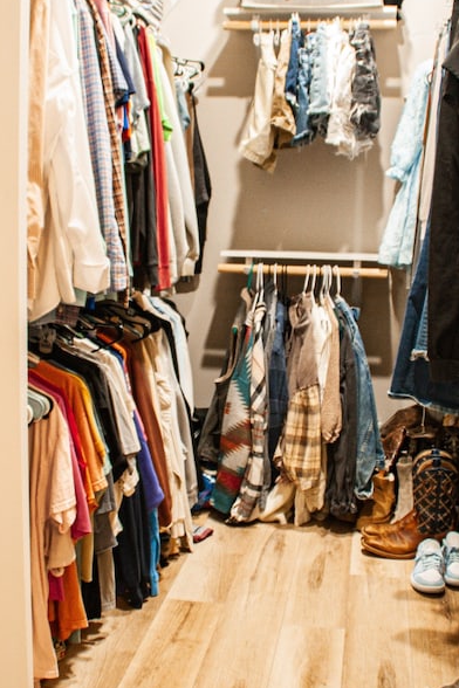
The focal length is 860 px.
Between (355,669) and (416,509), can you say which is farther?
(416,509)

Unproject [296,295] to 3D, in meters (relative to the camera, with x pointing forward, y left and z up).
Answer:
(3.58, -0.28, 0.20)

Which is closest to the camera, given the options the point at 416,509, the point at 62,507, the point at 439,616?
the point at 62,507

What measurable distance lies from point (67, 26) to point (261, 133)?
4.71ft

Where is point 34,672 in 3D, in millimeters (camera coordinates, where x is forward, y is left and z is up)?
(2098, 470, -790)

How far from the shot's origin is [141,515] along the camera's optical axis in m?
2.60

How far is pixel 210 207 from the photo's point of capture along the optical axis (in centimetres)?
382

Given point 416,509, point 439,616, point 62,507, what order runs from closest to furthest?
point 62,507, point 439,616, point 416,509

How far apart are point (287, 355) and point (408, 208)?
74cm

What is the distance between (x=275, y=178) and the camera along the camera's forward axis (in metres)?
3.74

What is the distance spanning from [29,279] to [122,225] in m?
0.51

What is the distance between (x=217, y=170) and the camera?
3.79m

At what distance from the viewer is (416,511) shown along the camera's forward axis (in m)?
3.18

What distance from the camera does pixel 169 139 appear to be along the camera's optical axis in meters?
2.82

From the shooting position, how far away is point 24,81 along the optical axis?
53.7 inches

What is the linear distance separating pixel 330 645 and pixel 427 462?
3.22 ft

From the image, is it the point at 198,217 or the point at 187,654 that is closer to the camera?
the point at 187,654

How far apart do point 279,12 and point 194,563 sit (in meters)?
2.18

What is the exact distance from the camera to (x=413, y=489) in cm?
321

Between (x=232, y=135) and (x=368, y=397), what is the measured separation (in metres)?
1.32

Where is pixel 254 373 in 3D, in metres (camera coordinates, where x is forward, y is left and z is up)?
(3.35, -0.10, -0.12)

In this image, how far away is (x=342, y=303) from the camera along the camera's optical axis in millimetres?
3380
